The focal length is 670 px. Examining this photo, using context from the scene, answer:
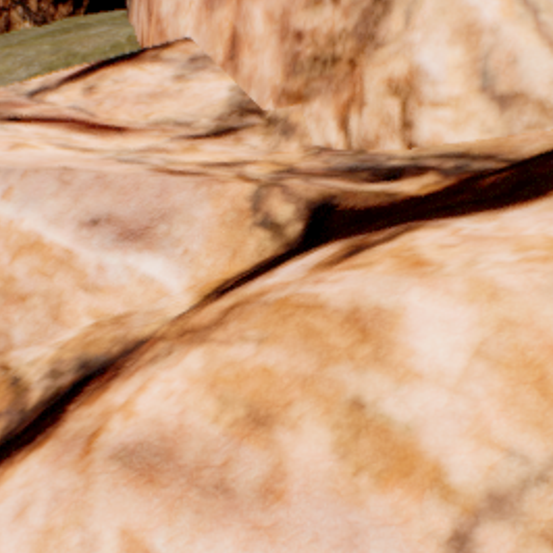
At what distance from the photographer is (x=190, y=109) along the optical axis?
7.85 metres

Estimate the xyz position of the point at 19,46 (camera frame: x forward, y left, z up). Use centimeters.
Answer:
(1375, 529, 468)

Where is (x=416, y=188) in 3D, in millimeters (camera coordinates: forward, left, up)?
(4840, -998, 621)

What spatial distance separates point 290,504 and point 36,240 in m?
3.74

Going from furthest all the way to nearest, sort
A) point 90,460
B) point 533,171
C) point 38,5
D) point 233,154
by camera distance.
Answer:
point 38,5, point 233,154, point 533,171, point 90,460

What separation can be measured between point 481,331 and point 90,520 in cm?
194

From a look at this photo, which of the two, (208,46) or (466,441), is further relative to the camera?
(208,46)

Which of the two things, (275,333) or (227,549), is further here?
(275,333)

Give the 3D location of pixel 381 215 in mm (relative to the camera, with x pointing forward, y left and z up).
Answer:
(4665, -721, 413)

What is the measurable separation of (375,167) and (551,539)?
3629 millimetres

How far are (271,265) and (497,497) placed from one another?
2363 millimetres

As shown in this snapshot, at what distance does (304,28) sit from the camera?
6853mm

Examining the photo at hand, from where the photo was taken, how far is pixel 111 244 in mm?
5292

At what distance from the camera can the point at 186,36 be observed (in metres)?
9.59

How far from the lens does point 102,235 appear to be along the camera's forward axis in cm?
536

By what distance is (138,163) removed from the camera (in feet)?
20.3

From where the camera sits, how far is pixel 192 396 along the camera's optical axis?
3.24 meters

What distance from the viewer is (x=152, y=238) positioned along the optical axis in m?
5.19

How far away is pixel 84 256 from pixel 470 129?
3265 millimetres

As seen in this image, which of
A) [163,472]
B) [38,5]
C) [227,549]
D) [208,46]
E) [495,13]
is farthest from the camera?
[38,5]

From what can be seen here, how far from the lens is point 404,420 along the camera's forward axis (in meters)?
2.81

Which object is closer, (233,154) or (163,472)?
(163,472)

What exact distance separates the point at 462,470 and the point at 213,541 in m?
1.06
